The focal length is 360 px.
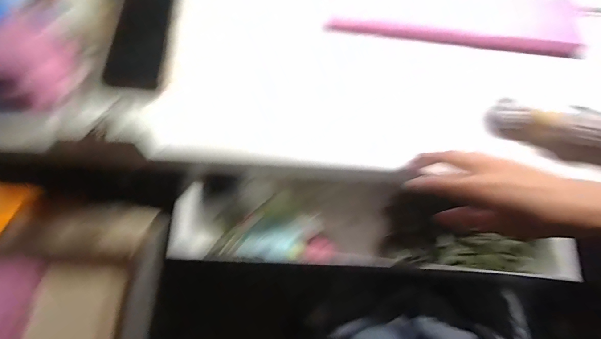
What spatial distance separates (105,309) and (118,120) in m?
0.234

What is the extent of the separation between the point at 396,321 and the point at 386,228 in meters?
0.112

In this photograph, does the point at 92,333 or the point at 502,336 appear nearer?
the point at 92,333

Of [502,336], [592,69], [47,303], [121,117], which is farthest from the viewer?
[592,69]

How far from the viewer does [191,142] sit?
37.1 centimetres

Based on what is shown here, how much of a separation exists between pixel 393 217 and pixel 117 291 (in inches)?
14.08

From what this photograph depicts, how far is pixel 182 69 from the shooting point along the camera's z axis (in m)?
0.361

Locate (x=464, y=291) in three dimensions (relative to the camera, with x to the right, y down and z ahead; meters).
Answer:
(0.219, 0.162, 0.483)

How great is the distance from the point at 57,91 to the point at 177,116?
15.2cm

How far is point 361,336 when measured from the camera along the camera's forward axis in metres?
0.410

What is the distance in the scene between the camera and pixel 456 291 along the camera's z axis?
480mm

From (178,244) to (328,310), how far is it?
0.659 ft

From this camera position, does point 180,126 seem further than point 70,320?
No

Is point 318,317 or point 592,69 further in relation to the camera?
point 592,69

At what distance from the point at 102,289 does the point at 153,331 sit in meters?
0.094

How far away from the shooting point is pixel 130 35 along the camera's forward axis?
0.391 m

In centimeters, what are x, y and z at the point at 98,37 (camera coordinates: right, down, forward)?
(-23.0, -15.0, 39.8)

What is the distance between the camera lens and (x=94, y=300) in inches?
16.44

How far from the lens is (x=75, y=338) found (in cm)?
39.6

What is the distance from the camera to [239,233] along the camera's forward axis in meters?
0.447

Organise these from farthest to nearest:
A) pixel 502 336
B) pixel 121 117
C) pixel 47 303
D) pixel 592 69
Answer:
pixel 592 69 → pixel 502 336 → pixel 47 303 → pixel 121 117

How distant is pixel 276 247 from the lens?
0.432m

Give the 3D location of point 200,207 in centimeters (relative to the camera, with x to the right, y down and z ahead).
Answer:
(-12.0, 4.5, 42.3)
